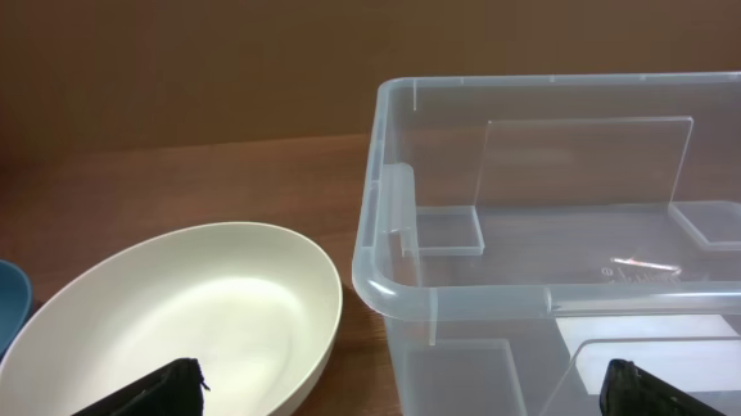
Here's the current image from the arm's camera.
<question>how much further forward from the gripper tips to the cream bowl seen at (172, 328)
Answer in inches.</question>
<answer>Approx. 7.0 in</answer>
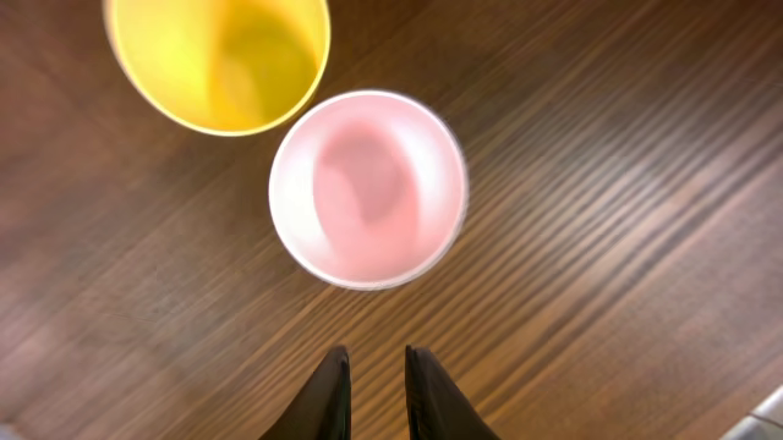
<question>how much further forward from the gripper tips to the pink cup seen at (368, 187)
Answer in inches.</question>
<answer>Approx. 5.9 in</answer>
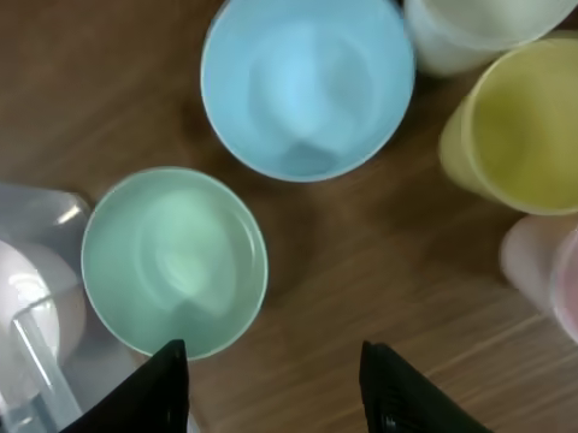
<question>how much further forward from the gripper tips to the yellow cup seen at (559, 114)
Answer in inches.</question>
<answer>Approx. 5.8 in</answer>
